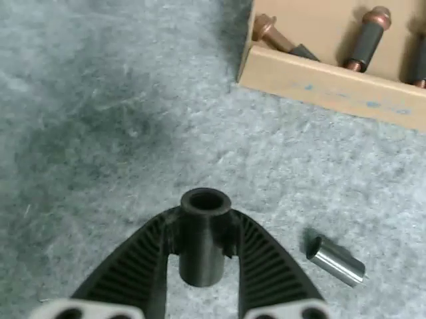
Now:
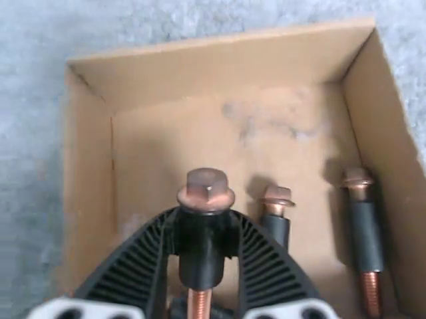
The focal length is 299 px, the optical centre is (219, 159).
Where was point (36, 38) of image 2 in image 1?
out of view
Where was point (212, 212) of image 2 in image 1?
moved
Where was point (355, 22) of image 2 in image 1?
out of view
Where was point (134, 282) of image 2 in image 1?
on the gripper
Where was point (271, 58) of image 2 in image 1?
out of view
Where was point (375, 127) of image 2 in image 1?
out of view
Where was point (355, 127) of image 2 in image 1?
out of view
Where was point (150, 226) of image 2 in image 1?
on the gripper
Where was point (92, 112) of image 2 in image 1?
out of view
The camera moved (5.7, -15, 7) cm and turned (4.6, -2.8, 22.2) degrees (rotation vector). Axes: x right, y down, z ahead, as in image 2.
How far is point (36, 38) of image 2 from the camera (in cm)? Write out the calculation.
Match in image 1: out of view, so can't triangulate
Estimated depth ≈ 22.1 cm
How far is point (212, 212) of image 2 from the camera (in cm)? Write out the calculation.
Match in image 1: it moved, so can't triangulate
Estimated depth ≈ 10.6 cm
